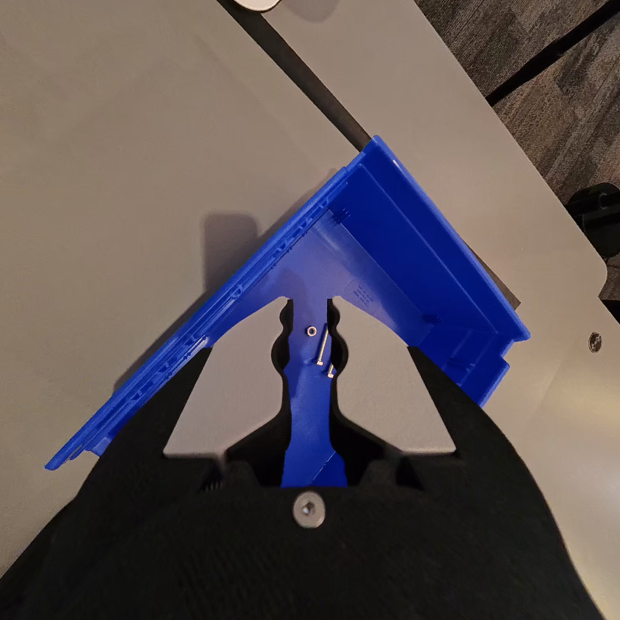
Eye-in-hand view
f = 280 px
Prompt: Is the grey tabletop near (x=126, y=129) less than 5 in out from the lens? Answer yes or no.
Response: no

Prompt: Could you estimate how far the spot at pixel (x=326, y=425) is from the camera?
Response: roughly 29.5 cm

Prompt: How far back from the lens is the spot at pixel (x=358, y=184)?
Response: roughly 23.6 cm

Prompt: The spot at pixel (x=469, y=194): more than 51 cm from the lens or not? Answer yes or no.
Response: no

